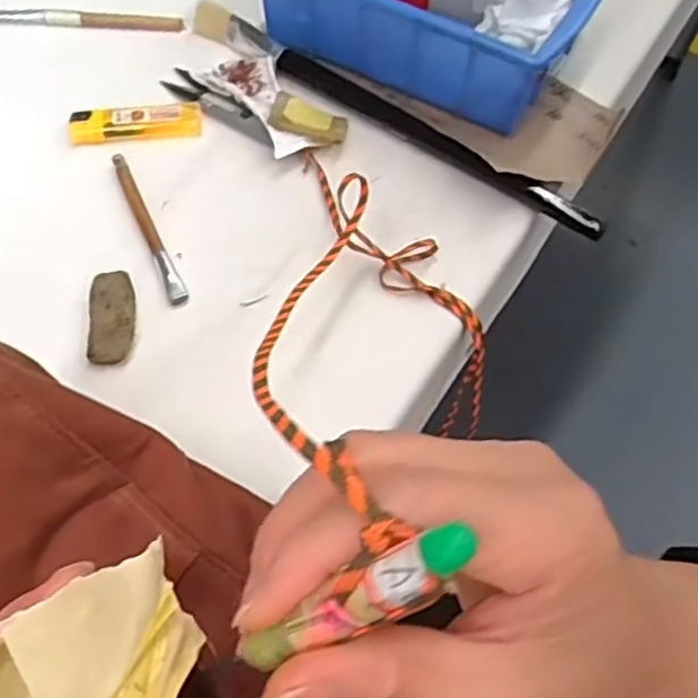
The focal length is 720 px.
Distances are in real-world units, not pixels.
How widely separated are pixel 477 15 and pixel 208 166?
196 mm

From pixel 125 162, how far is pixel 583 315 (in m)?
1.361

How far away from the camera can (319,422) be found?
37.0 centimetres

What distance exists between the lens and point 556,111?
45.7 cm

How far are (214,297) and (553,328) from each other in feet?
4.609

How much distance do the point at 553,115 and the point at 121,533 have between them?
0.355 m

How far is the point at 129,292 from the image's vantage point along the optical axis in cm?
38.0

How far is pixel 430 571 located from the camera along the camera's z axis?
0.138 m

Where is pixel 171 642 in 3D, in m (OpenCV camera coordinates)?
(-0.043, 0.071, 0.174)

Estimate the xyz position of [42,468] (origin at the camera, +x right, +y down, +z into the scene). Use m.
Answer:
(-0.114, 0.044, 0.266)

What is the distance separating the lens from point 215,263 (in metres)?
0.399

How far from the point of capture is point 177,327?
0.381m

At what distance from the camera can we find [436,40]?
0.413 metres

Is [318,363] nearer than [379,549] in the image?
No

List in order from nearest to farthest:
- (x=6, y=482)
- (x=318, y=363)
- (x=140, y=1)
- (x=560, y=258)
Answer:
(x=6, y=482), (x=318, y=363), (x=140, y=1), (x=560, y=258)

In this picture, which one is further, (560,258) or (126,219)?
(560,258)

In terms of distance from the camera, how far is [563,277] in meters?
1.587

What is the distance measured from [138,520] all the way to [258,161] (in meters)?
0.236

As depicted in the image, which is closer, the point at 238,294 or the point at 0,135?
the point at 238,294

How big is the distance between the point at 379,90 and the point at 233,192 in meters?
0.119

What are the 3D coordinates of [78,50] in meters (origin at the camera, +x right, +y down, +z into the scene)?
(-0.179, -0.198, 0.475)

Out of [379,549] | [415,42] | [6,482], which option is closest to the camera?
[379,549]

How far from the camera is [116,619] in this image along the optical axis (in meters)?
0.157
